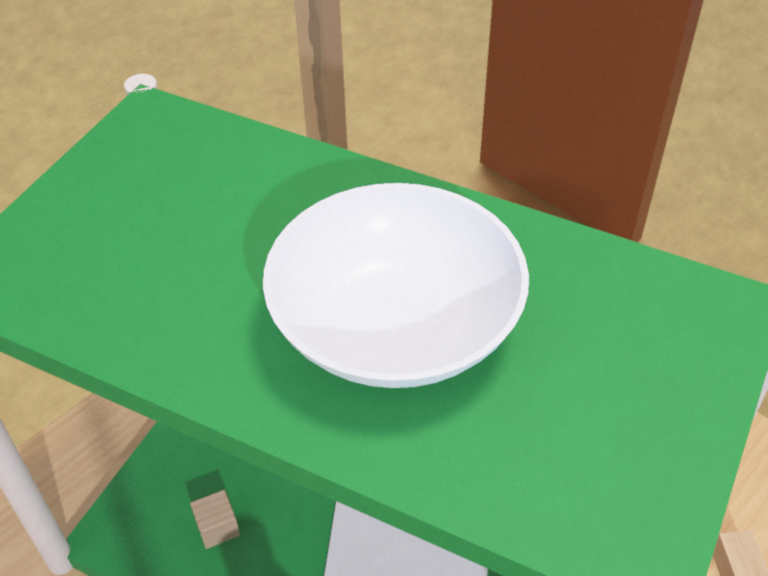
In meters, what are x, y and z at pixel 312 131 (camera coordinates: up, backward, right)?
(0.253, -1.581, -0.115)

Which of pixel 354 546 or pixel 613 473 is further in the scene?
pixel 354 546

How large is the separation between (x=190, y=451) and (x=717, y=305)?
1.379 ft

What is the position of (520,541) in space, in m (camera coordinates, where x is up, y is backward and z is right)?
(-0.101, -0.391, 0.054)

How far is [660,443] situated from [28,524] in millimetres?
418

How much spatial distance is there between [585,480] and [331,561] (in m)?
0.310

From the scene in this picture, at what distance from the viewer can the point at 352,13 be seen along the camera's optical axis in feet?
8.174

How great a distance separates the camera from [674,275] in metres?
0.484

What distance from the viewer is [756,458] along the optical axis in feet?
2.442

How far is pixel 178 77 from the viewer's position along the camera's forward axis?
2.324 metres

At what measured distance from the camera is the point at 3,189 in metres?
2.072

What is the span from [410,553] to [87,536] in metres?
0.227

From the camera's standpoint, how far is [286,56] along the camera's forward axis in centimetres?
237.5

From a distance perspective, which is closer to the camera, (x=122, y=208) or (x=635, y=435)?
(x=635, y=435)

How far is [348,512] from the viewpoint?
69.8cm

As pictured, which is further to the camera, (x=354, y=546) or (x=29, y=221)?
(x=354, y=546)

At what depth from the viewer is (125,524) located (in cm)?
69.7
